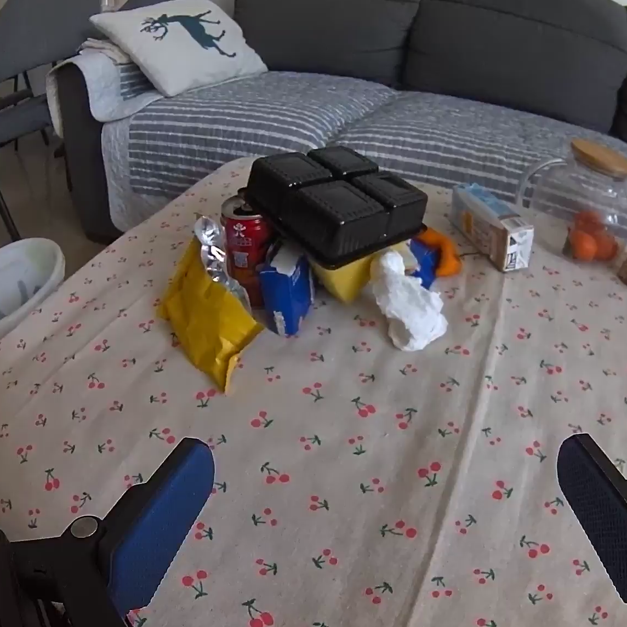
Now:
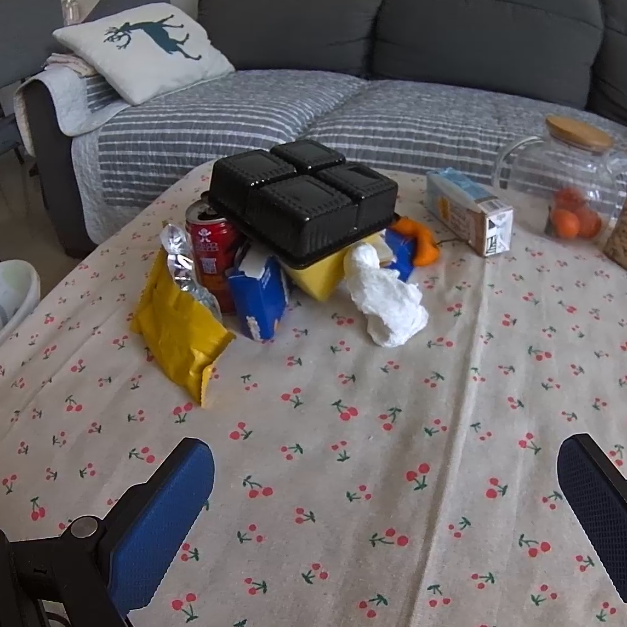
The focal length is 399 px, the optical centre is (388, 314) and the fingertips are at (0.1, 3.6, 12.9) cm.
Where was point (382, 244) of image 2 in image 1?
[408, 252]
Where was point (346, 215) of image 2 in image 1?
[378, 222]
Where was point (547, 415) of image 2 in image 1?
[554, 425]
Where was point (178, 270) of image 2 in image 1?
[210, 261]
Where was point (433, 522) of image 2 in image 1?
[441, 518]
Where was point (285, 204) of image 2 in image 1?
[321, 206]
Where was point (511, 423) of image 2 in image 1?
[520, 431]
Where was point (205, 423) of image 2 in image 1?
[227, 409]
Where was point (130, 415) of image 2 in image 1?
[152, 396]
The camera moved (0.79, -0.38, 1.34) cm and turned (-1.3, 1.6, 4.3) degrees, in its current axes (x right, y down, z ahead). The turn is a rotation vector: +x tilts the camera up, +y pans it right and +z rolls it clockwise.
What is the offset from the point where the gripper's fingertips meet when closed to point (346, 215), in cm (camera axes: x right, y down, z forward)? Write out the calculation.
Same point in image 1: (378, 222)
Lens distortion: small
Without the rotation = (378, 222) rotated by (1.3, -1.6, -4.3) degrees = (360, 214)
Parallax in x = 360 − 346 = 14 px
Pixels from centre = 360 − 388 = -28 px
Depth = (focal length × move right − pixels from centre × move ahead) ÷ parallax = (399 × 0.79 − (-28) × 1.34) ÷ 14 = (315.21 − (-37.52)) ÷ 14 = 352.73 ÷ 14 = 25.2 cm
Right of the camera ≈ -2.7 cm
Down from the camera ≈ -6.4 cm
Offset = (right, down, depth) − fingertips = (-2.7, -6.4, 25.2) − (0.1, 3.6, 12.9) = (-2.8, -10.0, 12.3) cm
Would the fingertips close on that exact spot? no
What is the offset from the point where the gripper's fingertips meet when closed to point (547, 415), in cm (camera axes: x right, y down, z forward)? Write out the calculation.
Same point in image 1: (554, 425)
Lens distortion: too large to triangulate
Depth by eye ≈ 24.7 cm
Right of the camera ≈ 10.6 cm
Down from the camera ≈ 6.7 cm
Offset = (right, down, depth) − fingertips = (10.6, 6.7, 24.7) − (0.1, 3.6, 12.9) = (10.5, 3.1, 11.8) cm
Would the fingertips close on that exact spot? no
